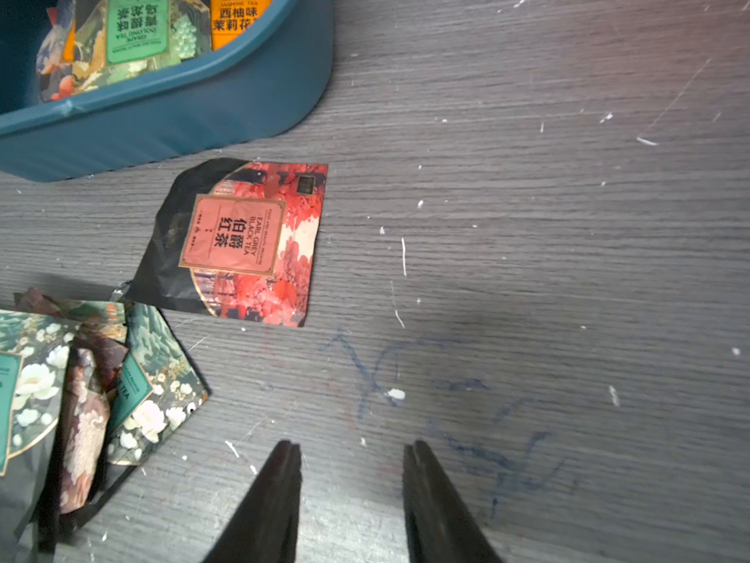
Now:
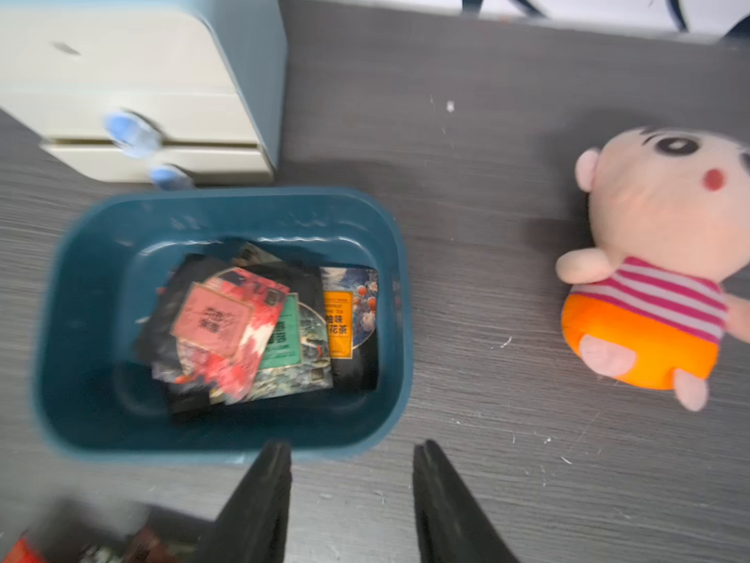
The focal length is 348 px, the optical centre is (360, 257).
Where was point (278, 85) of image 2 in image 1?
out of view
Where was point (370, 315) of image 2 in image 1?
hidden
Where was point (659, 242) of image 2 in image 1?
out of view
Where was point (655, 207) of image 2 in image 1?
out of view
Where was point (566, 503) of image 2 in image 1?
[651, 207]
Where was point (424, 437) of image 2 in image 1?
[391, 147]
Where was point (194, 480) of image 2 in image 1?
[101, 243]
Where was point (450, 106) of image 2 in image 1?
out of view
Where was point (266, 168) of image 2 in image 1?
out of view
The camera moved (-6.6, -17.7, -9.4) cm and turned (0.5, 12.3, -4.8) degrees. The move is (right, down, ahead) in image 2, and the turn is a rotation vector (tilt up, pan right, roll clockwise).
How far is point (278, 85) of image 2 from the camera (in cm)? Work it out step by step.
Match in image 1: out of view, so can't triangulate
Depth ≈ 31.0 cm
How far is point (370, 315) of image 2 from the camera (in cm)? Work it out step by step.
Match in image 1: hidden, so can't triangulate
Depth ≈ 27.6 cm
